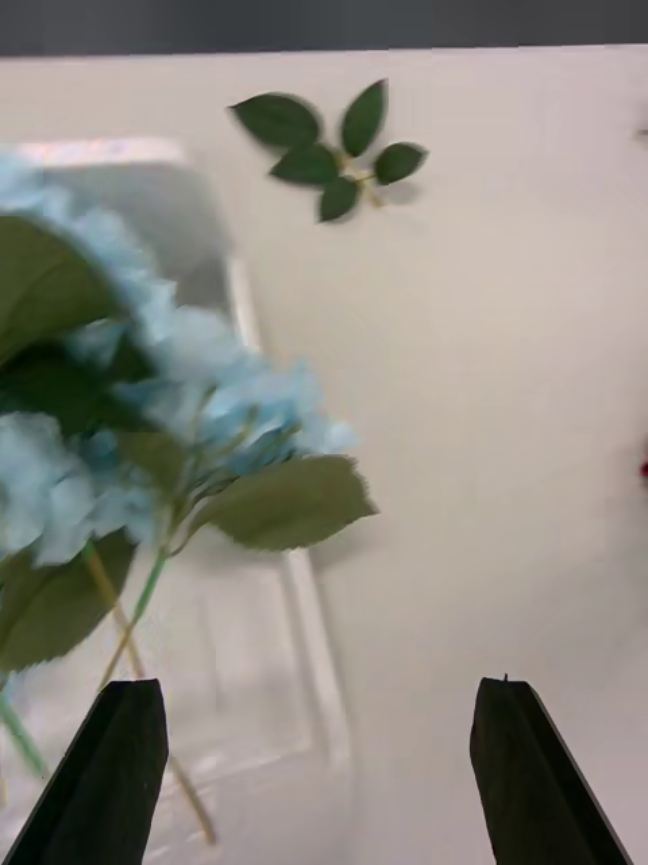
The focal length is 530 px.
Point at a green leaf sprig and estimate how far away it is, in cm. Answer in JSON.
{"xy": [296, 127], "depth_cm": 41.2}
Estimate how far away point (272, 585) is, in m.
0.34
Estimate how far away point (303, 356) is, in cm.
38.8
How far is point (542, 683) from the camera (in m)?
0.38
